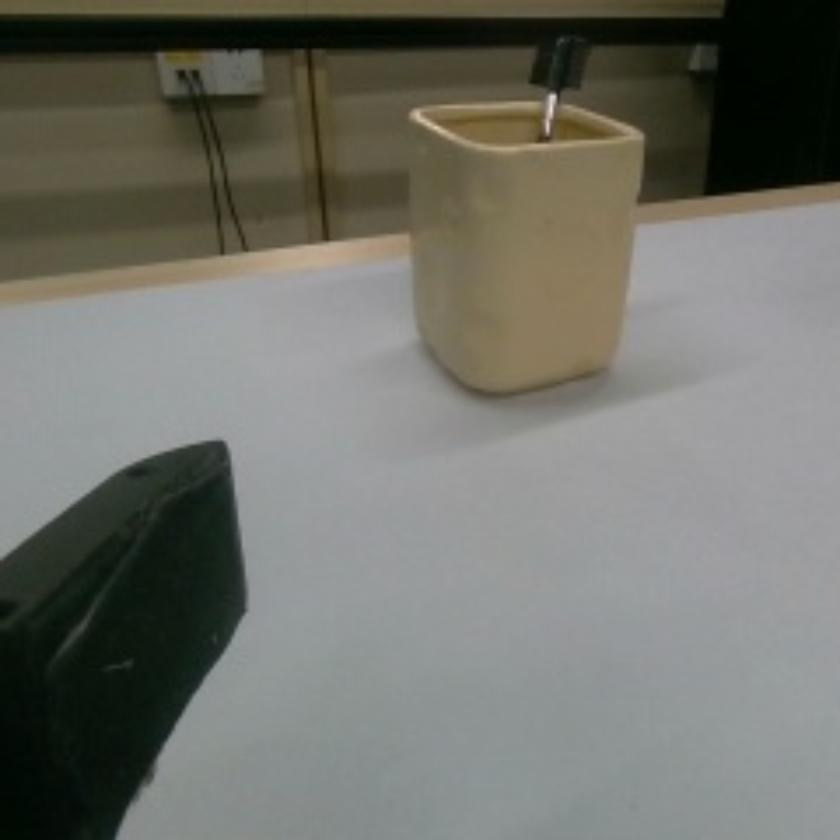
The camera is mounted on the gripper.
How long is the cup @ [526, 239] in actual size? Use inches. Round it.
Approx. 5 in

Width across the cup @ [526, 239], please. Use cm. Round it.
Approx. 9 cm

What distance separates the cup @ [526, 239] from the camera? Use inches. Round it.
Approx. 12 in

